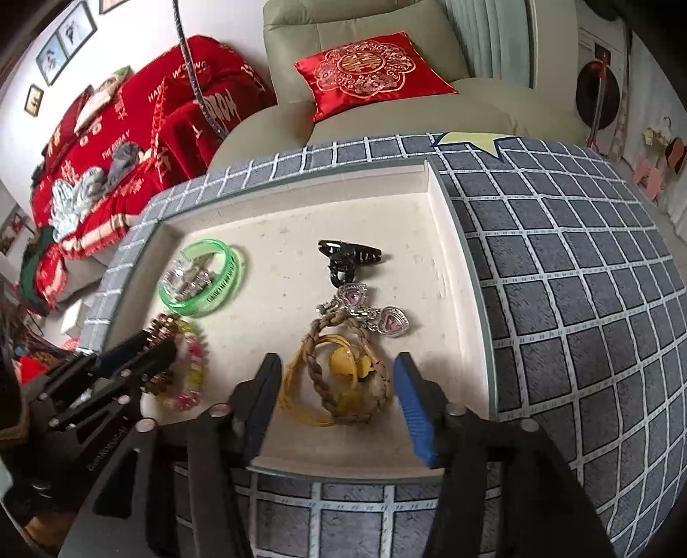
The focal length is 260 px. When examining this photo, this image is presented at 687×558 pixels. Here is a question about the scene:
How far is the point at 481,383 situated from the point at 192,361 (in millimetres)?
186

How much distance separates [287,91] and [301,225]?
930 mm

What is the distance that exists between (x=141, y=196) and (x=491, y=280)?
110.6 cm

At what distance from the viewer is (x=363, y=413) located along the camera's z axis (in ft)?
0.408

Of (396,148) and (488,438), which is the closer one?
(488,438)

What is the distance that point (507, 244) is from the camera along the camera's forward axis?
16.7cm

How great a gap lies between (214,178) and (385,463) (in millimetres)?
396

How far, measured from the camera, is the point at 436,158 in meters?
0.239

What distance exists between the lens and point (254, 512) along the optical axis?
11.2 centimetres

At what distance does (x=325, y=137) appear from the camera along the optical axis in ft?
1.765

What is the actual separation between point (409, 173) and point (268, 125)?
56.2cm

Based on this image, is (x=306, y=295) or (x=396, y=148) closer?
(x=306, y=295)

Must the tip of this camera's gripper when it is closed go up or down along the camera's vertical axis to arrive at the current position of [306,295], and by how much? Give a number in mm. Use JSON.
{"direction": "up", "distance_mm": 35}

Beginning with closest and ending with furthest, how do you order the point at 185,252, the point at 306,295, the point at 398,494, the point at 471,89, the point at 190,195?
the point at 398,494
the point at 306,295
the point at 185,252
the point at 190,195
the point at 471,89

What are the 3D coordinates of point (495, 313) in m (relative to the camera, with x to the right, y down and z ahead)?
(0.100, 0.013, 0.144)

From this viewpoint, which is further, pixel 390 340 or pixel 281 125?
pixel 281 125

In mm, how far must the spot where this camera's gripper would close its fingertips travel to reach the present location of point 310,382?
29

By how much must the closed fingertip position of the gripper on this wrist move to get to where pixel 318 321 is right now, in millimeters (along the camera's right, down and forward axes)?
(-12, -20, 25)

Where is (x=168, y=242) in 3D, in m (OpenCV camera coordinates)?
(-0.196, -0.059, 0.260)

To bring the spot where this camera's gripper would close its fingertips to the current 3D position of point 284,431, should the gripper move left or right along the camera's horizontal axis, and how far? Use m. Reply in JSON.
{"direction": "left", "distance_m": 0.031}

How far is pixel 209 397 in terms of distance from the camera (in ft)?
0.512

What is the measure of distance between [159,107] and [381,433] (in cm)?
111.2

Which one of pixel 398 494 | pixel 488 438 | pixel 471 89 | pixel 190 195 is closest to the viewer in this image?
pixel 488 438

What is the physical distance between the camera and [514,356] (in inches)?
5.00

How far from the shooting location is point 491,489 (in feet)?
0.303

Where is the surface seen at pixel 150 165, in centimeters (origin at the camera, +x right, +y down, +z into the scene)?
(-75.4, -51.5, 77.9)

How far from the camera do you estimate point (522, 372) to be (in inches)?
4.76
